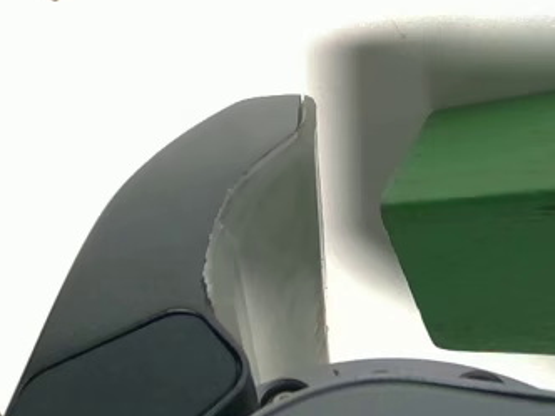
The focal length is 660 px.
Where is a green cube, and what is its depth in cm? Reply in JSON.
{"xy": [515, 221], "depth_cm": 11.7}
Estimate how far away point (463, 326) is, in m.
0.14
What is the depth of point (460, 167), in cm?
13.0
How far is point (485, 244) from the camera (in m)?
0.12
